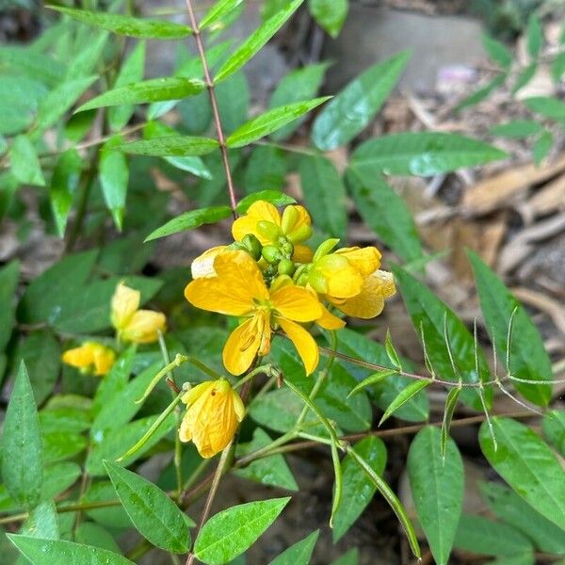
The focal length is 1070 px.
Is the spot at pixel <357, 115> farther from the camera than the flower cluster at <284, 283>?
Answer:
Yes
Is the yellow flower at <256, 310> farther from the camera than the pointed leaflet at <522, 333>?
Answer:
No
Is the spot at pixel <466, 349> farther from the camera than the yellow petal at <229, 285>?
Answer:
Yes
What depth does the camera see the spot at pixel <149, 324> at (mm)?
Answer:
322 millimetres
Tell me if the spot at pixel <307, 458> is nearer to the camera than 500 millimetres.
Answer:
Yes
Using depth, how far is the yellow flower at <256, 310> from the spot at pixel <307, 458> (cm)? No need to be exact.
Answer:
17 centimetres
